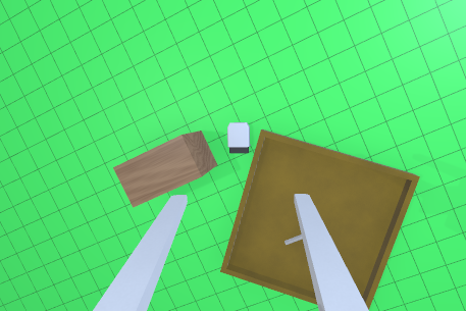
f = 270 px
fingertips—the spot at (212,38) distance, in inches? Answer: 10.6in.
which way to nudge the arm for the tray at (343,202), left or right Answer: Right.
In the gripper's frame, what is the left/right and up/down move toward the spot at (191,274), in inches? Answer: Left by 3.3in and down by 9.6in.
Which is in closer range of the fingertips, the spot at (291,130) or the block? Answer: The block.
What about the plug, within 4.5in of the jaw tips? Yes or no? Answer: No.
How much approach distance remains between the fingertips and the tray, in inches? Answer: 7.0in.
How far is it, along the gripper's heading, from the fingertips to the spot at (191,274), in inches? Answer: 6.8in.
